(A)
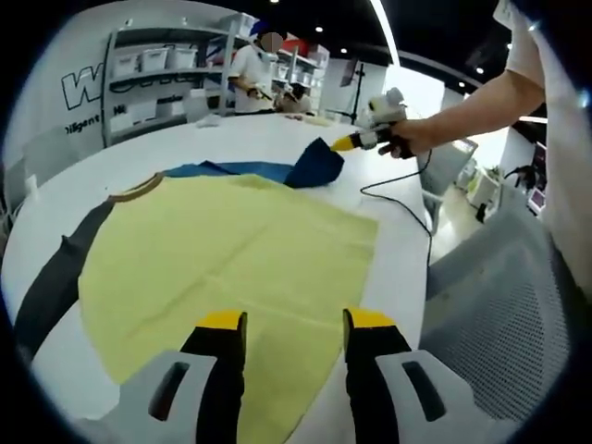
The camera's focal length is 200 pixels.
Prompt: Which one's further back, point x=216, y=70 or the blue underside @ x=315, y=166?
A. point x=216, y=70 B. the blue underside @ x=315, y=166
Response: A. point x=216, y=70

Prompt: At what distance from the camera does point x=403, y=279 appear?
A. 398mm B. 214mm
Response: B. 214mm

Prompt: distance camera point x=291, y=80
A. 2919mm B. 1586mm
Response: A. 2919mm

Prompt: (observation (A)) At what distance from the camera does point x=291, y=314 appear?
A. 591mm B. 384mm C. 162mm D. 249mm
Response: C. 162mm

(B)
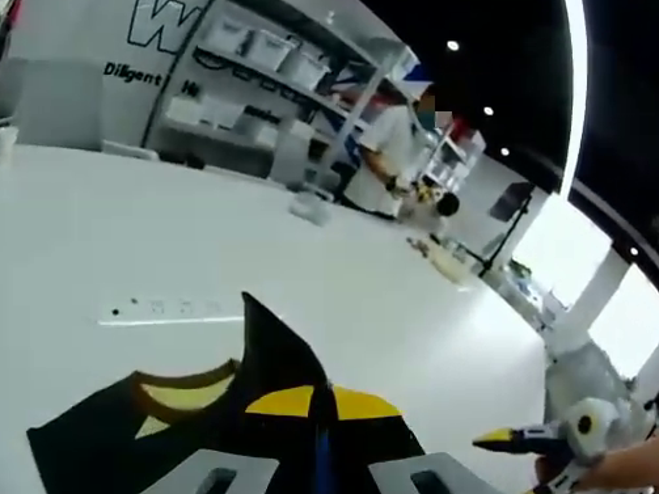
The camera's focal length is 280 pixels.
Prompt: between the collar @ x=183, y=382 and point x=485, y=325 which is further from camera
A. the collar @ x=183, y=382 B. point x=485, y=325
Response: B. point x=485, y=325

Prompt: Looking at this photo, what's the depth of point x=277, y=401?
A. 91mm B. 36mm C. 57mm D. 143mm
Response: A. 91mm

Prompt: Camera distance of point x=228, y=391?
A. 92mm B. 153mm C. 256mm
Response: C. 256mm

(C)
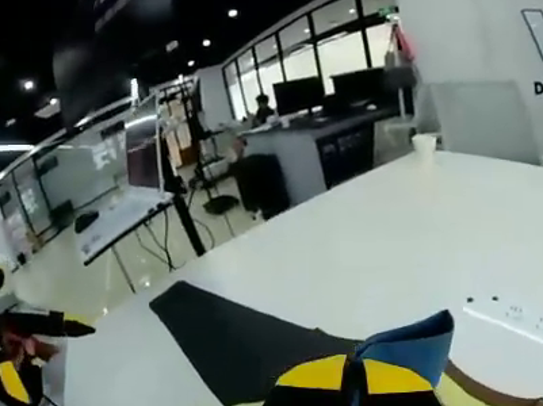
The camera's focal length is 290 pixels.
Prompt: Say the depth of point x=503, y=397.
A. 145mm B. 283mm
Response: A. 145mm

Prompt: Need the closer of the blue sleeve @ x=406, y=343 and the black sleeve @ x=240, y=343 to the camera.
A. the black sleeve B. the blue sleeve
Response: B. the blue sleeve

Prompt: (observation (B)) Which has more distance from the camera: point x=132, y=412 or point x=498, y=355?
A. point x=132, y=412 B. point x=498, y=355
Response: B. point x=498, y=355

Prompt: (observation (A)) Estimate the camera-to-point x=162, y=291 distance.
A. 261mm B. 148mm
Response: B. 148mm

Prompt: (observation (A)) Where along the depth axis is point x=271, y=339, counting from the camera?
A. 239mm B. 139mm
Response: B. 139mm

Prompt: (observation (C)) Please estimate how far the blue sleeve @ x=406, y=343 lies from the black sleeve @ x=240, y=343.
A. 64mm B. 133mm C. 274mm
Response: C. 274mm

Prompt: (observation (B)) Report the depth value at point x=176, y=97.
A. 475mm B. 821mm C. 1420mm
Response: C. 1420mm

